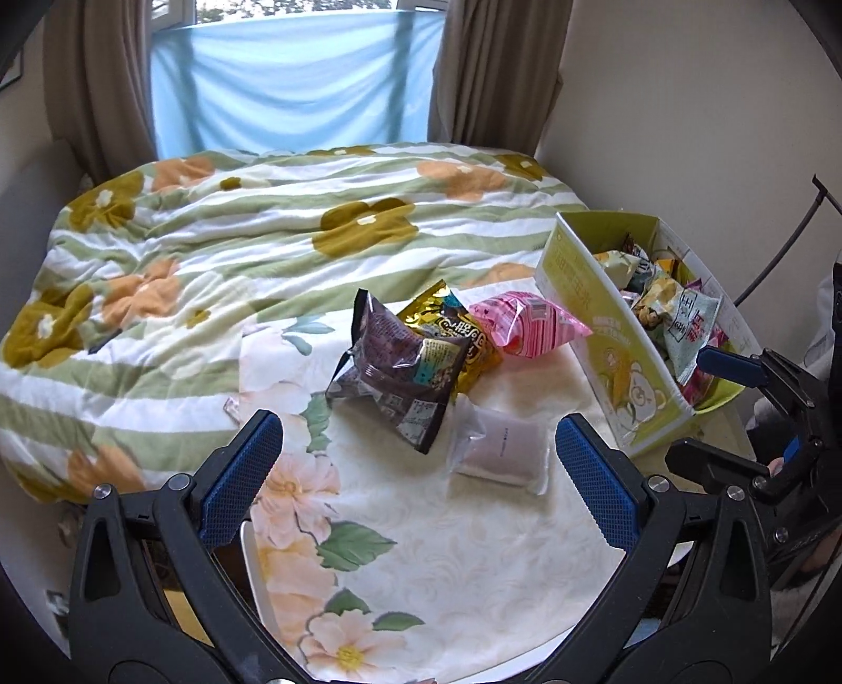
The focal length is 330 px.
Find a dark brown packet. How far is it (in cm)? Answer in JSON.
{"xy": [400, 369], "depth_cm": 26.6}
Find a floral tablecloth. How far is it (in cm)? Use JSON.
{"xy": [421, 569], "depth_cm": 22.3}
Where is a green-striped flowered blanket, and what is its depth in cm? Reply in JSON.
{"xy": [237, 237], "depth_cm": 72.1}
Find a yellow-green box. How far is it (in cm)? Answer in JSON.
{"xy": [605, 342], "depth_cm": 32.6}
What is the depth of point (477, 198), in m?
0.934
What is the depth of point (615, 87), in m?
0.809
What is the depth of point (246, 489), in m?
0.078
